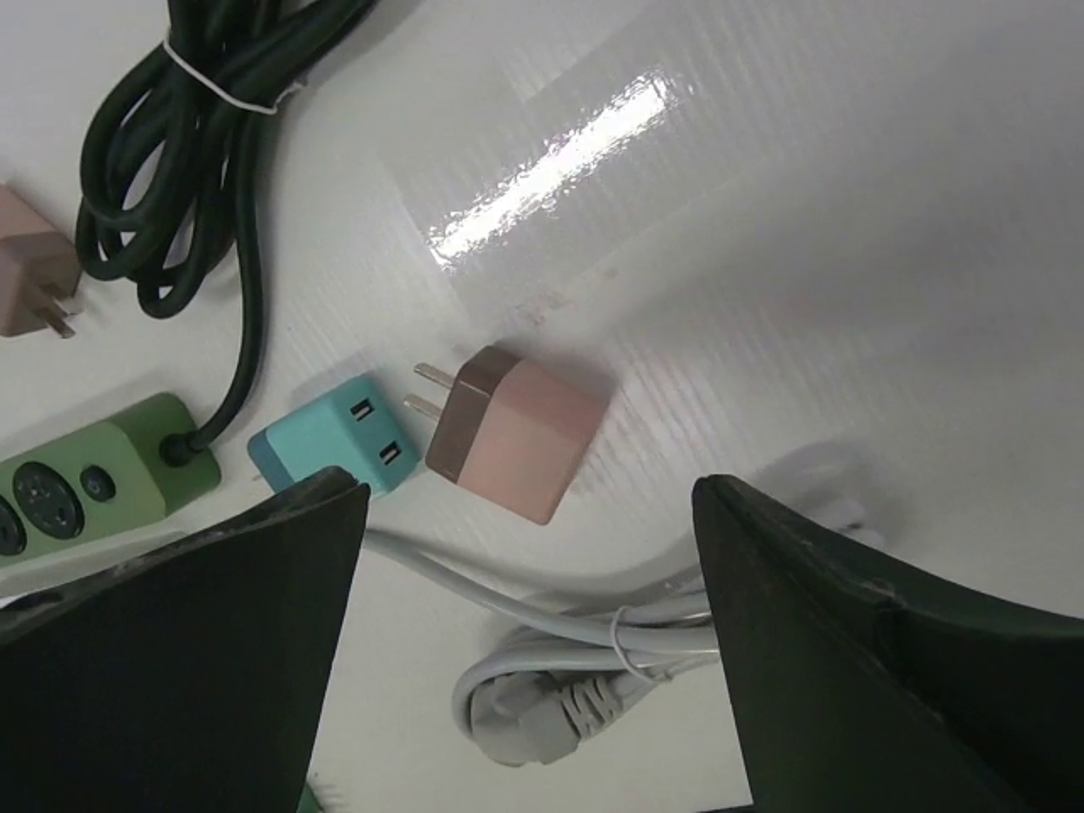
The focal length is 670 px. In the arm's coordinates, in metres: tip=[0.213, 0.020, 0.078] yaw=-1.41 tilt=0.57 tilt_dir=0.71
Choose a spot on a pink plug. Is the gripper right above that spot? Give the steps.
Pink plug: pixel (517, 434)
Spot straight below the gripper: (591, 392)
Error right in the image ~ -0.018 m
Error up in the image ~ -0.009 m
Image right, in the arm's axes = (cos(yaw), sin(yaw)) = (cos(-1.41), sin(-1.41)) = (0.160, -0.987)
Image up, in the arm's axes = (-sin(yaw), cos(yaw)) = (0.987, 0.160)
Move = error right * image right + error up * image up = -0.018 * (0.160, -0.987) + (-0.009) * (0.987, 0.160) = (-0.012, 0.016) m
New position = tip + move = (0.213, 0.020) + (-0.012, 0.016) = (0.201, 0.036) m
Length of the move = sqrt((-0.012)**2 + 0.016**2) = 0.02000 m
Lined up (within 0.02 m)? 0.02000 >= 0.02, so no
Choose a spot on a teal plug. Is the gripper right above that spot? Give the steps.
Teal plug: pixel (339, 439)
Spot straight below the gripper: (591, 392)
Error right in the image ~ -0.080 m
Error up in the image ~ -0.020 m
Image right, in the arm's axes = (cos(yaw), sin(yaw)) = (cos(-1.41), sin(-1.41)) = (0.160, -0.987)
Image up, in the arm's axes = (-sin(yaw), cos(yaw)) = (0.987, 0.160)
Move = error right * image right + error up * image up = -0.080 * (0.160, -0.987) + (-0.020) * (0.987, 0.160) = (-0.033, 0.076) m
New position = tip + move = (0.213, 0.020) + (-0.033, 0.076) = (0.180, 0.096) m
Length of the move = sqrt((-0.033)**2 + 0.076**2) = 0.083 m
Lined up (within 0.02 m)? 0.083 >= 0.02, so no
